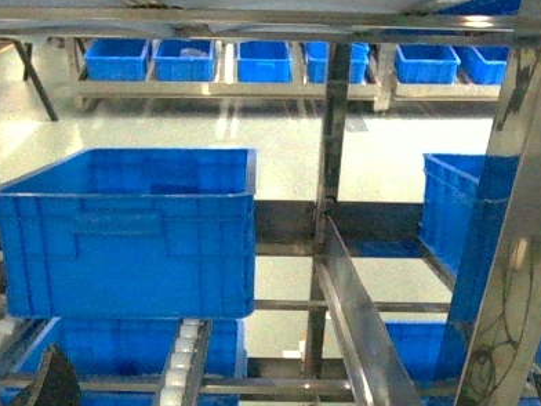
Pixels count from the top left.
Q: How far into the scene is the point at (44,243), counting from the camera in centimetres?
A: The point at (44,243) has a depth from the camera of 66.5 centimeters.
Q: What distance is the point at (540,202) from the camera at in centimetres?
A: Seen from the camera, the point at (540,202) lies at a depth of 25.8 centimeters.
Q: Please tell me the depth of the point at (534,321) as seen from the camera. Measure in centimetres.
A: Along the camera's viewing axis, the point at (534,321) is 28.7 centimeters out.
